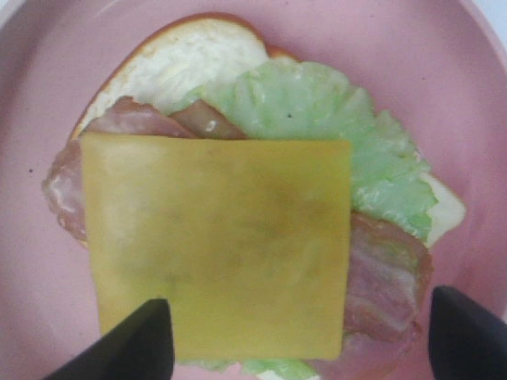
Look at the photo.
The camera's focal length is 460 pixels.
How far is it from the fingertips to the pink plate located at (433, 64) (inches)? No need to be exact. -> about 5 in
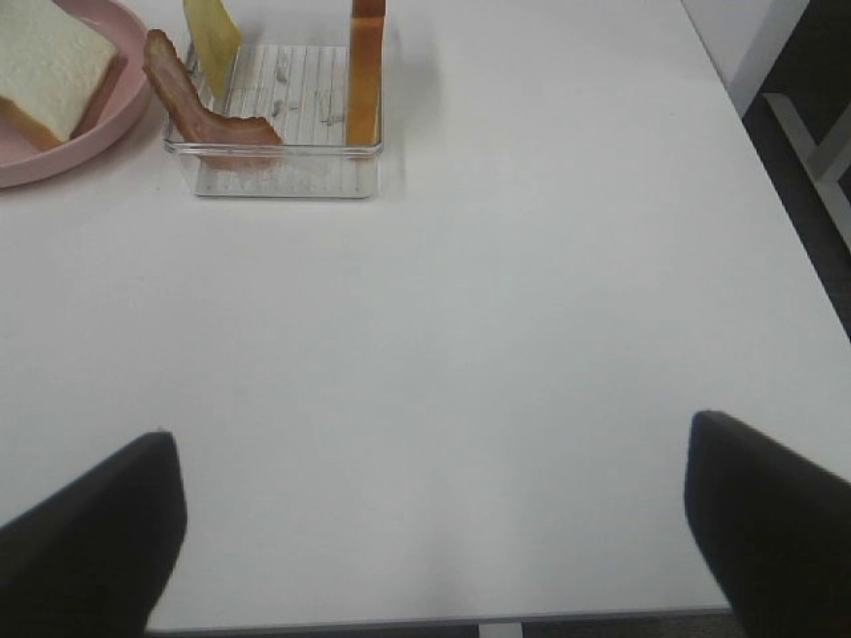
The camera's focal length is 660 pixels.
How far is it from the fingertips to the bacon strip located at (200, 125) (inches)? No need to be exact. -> about 15 in
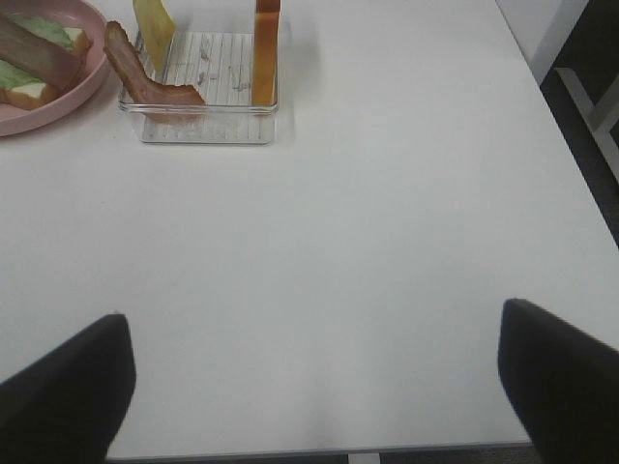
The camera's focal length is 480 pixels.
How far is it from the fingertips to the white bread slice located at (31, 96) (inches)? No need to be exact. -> about 17 in
